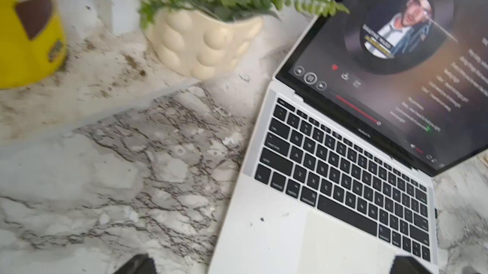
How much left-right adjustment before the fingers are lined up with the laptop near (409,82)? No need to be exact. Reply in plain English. Roughly 0.15 m right for the laptop near (409,82).
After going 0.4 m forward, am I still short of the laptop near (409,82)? no
